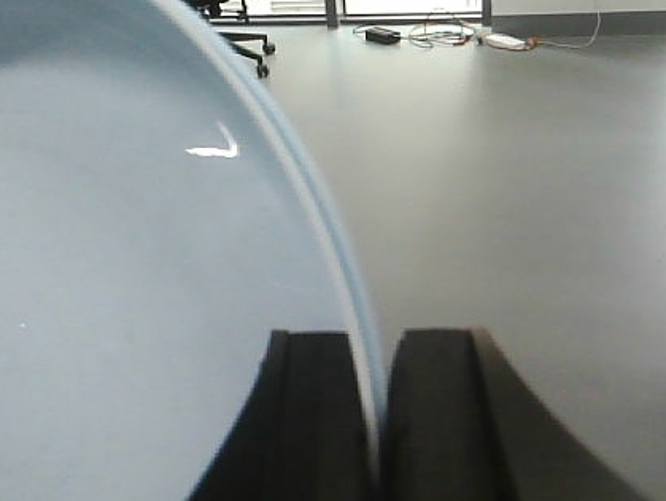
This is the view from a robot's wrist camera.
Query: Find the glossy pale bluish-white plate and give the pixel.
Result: 58,293
